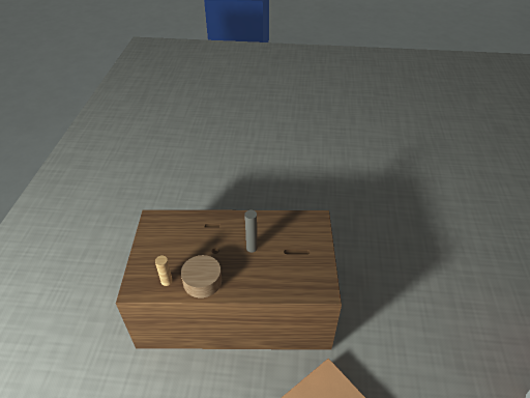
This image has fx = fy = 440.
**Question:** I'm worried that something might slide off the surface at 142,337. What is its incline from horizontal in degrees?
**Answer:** 90

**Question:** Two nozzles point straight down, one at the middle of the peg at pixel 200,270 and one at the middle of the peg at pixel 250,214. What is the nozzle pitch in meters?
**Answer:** 0.054

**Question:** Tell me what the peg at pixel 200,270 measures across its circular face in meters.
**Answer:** 0.032

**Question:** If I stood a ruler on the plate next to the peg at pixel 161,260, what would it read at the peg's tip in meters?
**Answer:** 0.028

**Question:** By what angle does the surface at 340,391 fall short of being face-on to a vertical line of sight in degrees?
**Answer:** 0

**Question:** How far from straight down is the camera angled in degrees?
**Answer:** 45

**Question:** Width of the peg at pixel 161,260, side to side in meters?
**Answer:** 0.009

